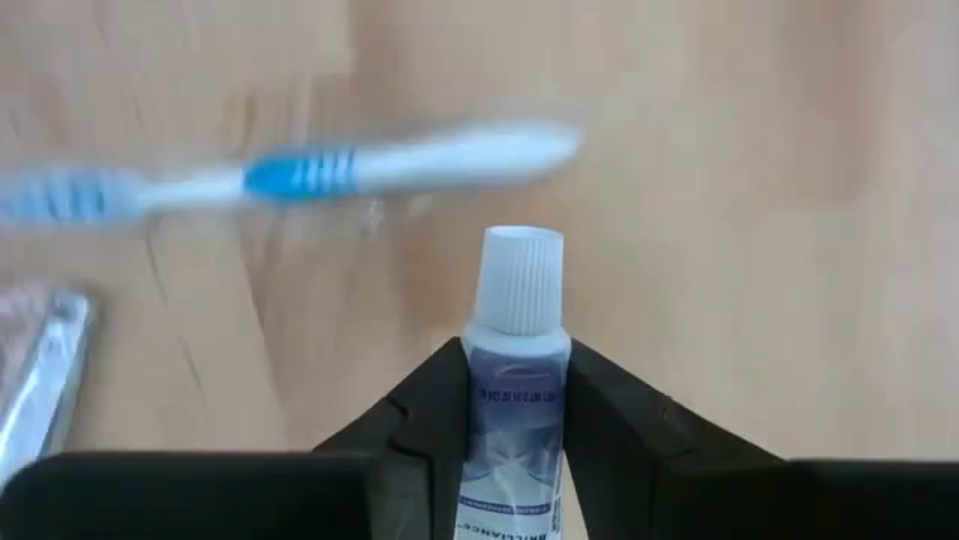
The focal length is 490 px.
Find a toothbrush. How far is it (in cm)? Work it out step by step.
Pixel: (495, 155)
Opposite edges: (286, 152), (291, 201)
Apparent size = sqrt((291 - 286)**2 + (201 - 152)**2) = 49 px
Physical size ~ 1.4 cm
Depth = focal length * physical size / apparent size = 490 * 1.4 / 49 = 14.0 cm
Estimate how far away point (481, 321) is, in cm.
9.4
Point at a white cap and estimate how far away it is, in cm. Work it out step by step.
Pixel: (517, 308)
Opposite edges: (479, 279), (561, 281)
Apparent size = sqrt((561 - 479)**2 + (281 - 279)**2) = 82 px
Physical size ~ 1.6 cm
Depth = focal length * physical size / apparent size = 490 * 1.6 / 82 = 9.6 cm
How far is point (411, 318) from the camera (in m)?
0.148
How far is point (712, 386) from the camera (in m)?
0.147
